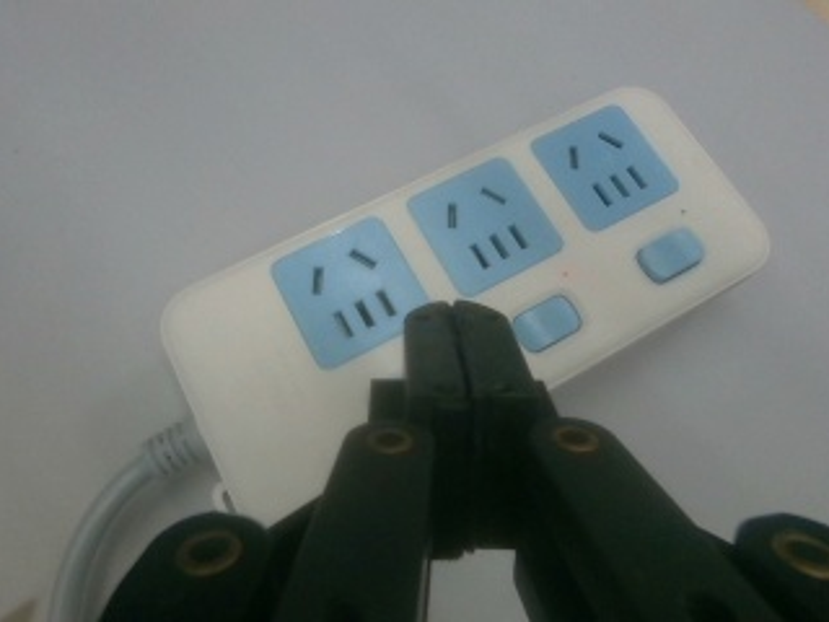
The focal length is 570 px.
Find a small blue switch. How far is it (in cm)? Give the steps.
Location: (547, 320)
Opposite edges: (536, 304), (556, 340)
Span in the image = √((556 - 536)² + (340 - 304)²) = 41 px
Actual span ≈ 1.1 cm
Distance = focal length × actual span / span in the image = 570 × 1.1 / 41 = 15.3 cm
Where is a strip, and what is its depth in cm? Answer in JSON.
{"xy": [462, 278], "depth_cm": 15.4}
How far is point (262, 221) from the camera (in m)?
0.19
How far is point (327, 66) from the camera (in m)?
0.21
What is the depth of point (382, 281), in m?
0.15
